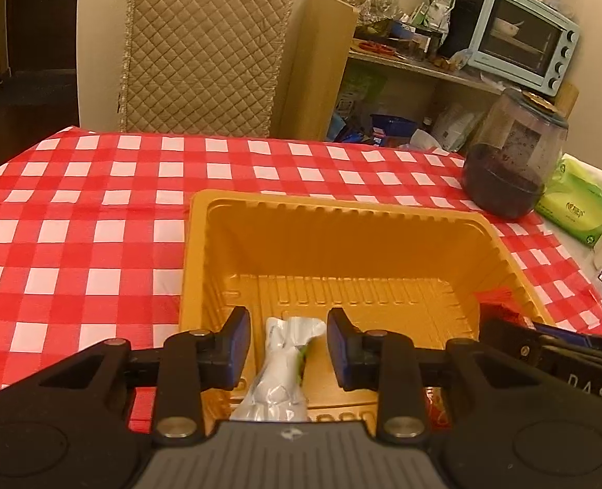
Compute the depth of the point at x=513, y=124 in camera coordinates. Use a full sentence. The point at x=513, y=124 has a depth from the camera of 41.8 cm.
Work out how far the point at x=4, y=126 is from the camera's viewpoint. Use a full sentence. The range from the camera to the point at x=4, y=126 is 167.9 cm.
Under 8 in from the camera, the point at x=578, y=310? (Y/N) N.
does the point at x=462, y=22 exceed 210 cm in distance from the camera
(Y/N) N.
